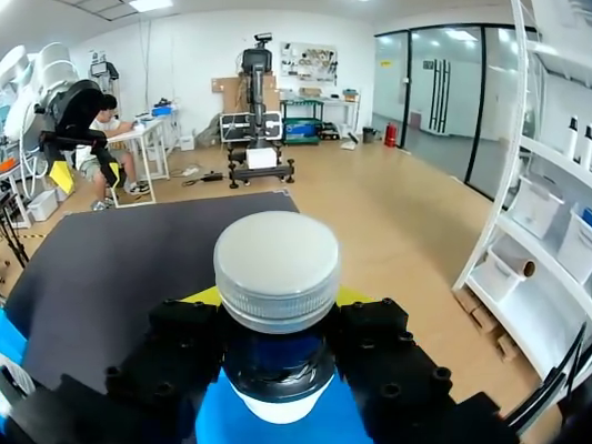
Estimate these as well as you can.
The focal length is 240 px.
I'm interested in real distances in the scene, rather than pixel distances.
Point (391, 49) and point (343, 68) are 103.1 centimetres apart.
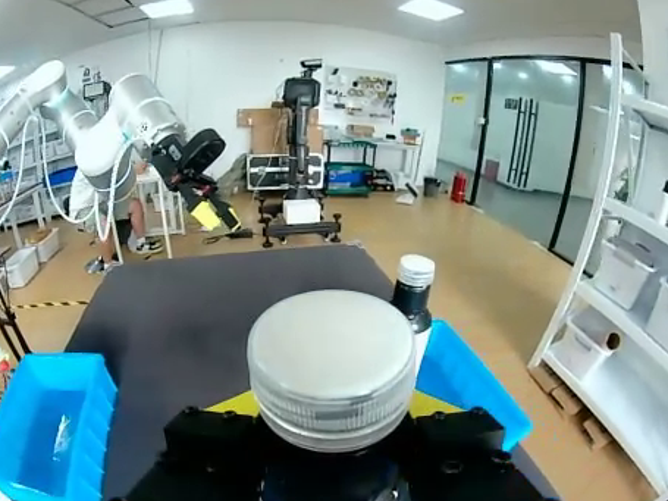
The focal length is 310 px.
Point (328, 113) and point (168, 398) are 436.6 centimetres apart.
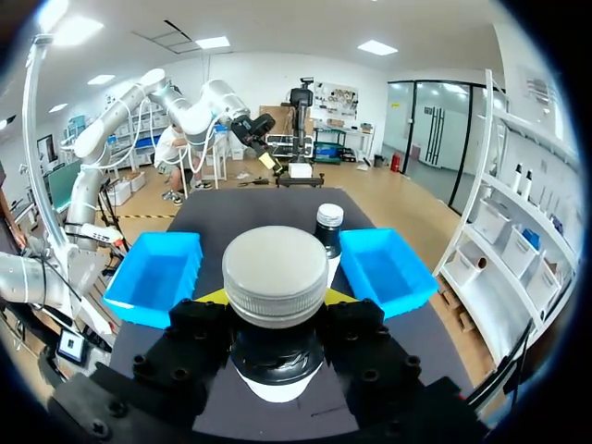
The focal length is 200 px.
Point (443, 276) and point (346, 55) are 439.1 centimetres apart.
